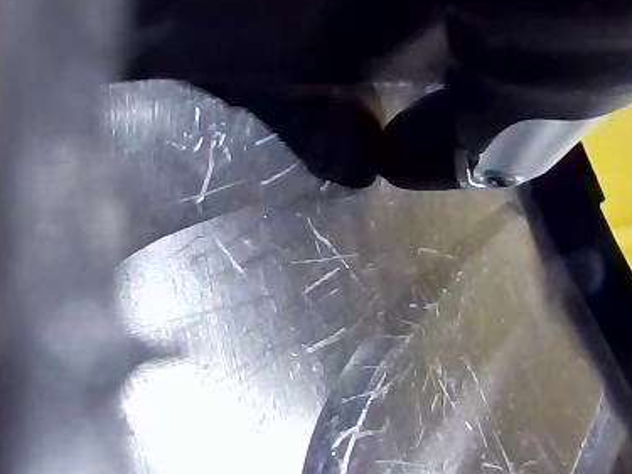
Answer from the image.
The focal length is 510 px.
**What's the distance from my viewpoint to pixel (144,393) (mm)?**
68

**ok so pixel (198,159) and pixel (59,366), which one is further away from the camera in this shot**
pixel (198,159)

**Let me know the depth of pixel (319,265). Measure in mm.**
100

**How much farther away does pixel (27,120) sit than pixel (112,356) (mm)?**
24

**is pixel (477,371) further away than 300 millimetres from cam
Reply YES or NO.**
NO

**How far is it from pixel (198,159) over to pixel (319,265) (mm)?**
32

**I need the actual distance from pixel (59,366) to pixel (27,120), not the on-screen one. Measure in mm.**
56

